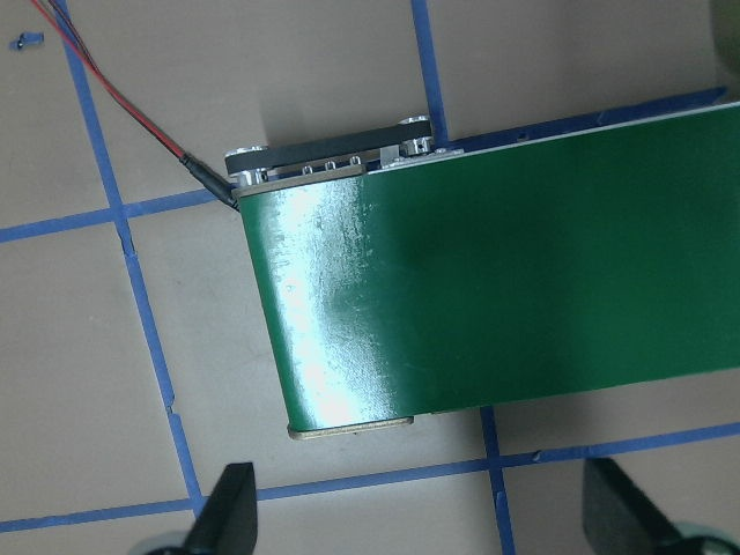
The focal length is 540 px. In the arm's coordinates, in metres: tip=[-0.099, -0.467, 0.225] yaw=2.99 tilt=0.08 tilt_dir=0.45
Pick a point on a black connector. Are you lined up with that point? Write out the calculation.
Black connector: at (199, 170)
Going straight down, the gripper lands at: (414, 331)
Offset right in the image ≈ -0.149 m
Offset up in the image ≈ 0.101 m
Image right, in the arm's axes = (cos(yaw), sin(yaw)) = (cos(2.99), sin(2.99)) = (-0.989, 0.151)
Image up, in the arm's axes = (-sin(yaw), cos(yaw)) = (-0.151, -0.989)
Move = offset right * image right + offset up * image up = -0.149 * (-0.989, 0.151) + 0.101 * (-0.151, -0.989) = (0.132, -0.122) m
Target = tip + move = (-0.099, -0.467) + (0.132, -0.122) = (0.033, -0.589) m
Distance to move = sqrt(0.132^2 + (-0.122)^2) = 0.180 m
Lined up (within 0.02 m)? 0.180 >= 0.02, so no
